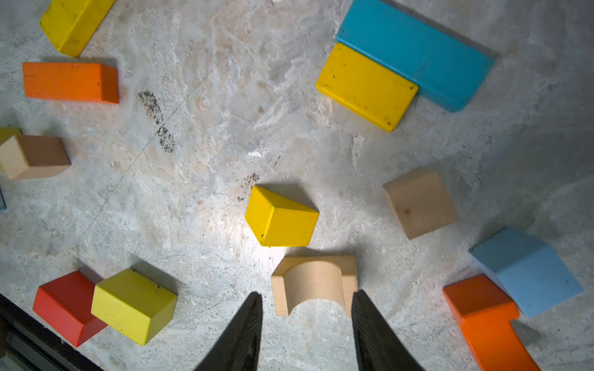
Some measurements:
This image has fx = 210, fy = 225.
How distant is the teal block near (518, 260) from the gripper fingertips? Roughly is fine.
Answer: Close to 13cm.
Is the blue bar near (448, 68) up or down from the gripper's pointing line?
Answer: It's up.
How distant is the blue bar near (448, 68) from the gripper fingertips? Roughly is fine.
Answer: Close to 15cm.
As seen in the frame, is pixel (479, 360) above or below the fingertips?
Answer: Pixel (479, 360) appears below the fingertips in the frame.
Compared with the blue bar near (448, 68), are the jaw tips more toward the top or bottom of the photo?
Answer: The jaw tips are nearer the bottom of the photo than the blue bar near (448, 68).
